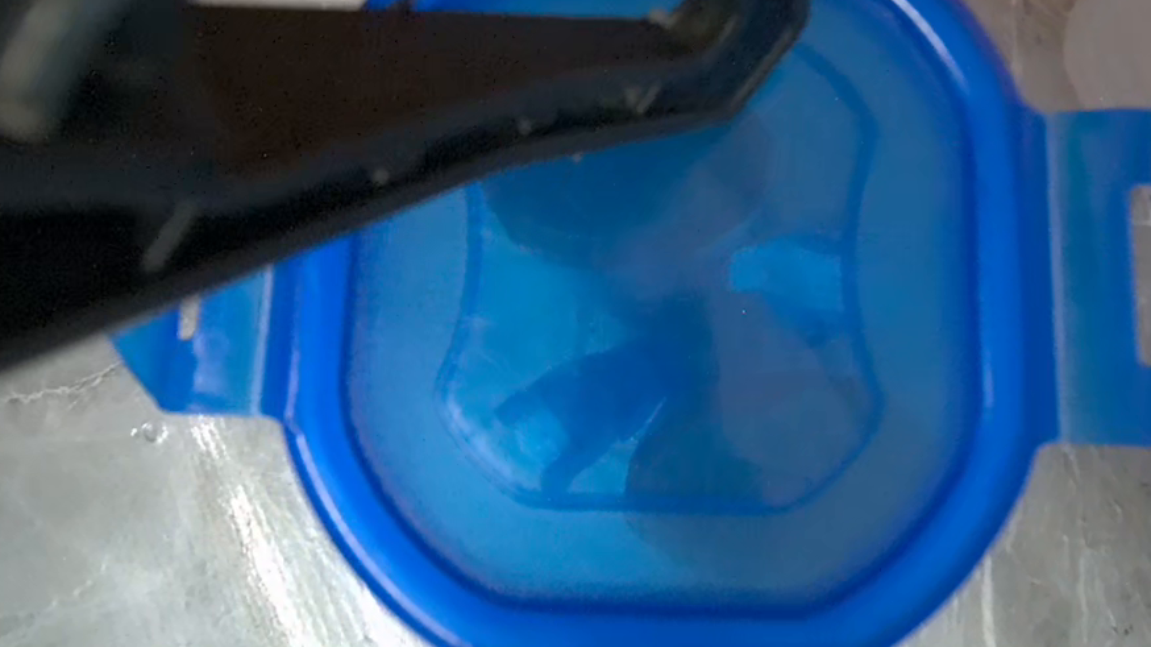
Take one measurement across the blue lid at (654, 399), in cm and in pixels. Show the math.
Physical size ≈ 8.1 cm
Edges: (404, 617), (1011, 89)
Apparent size = sqrt((1011 - 404)^2 + (617 - 89)^2) = 805 px
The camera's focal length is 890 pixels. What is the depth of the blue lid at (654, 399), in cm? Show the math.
Depth = focal length * physical size / apparent size = 890 * 8.1 / 805 = 9.0 cm
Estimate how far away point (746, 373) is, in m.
0.091
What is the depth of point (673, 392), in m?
0.091
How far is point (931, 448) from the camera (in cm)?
9.0
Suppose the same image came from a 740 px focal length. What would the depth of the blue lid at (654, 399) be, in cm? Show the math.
Depth = focal length * physical size / apparent size = 740 * 8.1 / 805 = 7.4 cm
